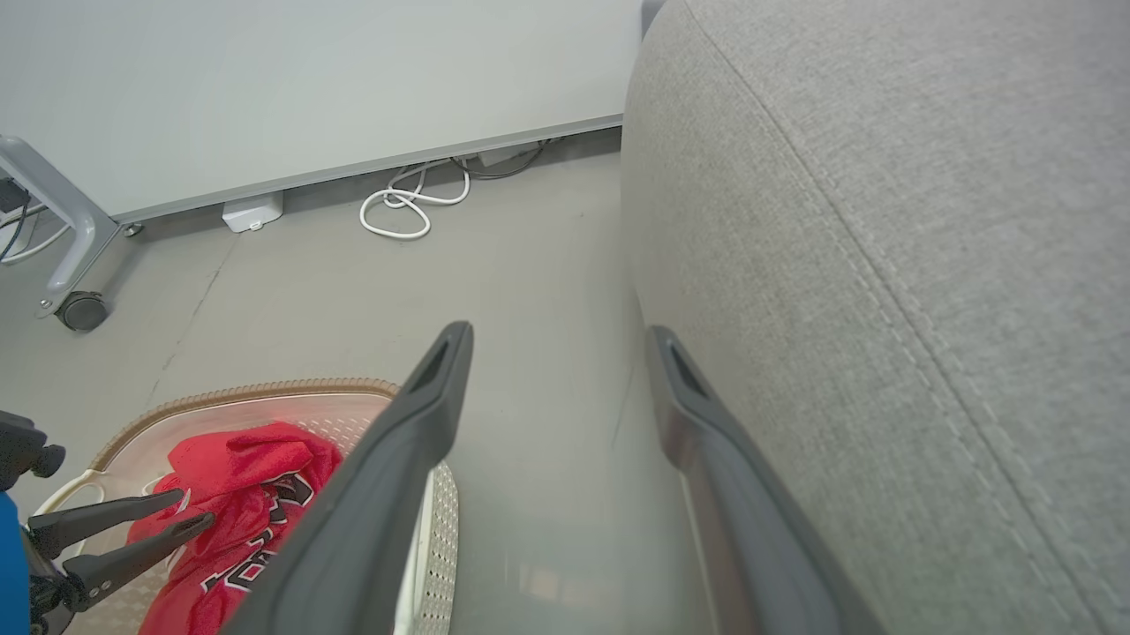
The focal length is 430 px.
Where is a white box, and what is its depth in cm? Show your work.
Location: (252, 212)
Opposite edges: (222, 219), (282, 208)
Span in the image = √((282 − 222)² + (219 − 208)²) = 61 px
Actual span ≈ 10.0 cm
Distance from the camera = focal length × actual span ÷ span in the image = 430 × 10.0 ÷ 61 = 70.5 cm
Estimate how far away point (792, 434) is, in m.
0.143
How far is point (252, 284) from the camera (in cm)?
66.1
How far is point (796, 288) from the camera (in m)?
0.149
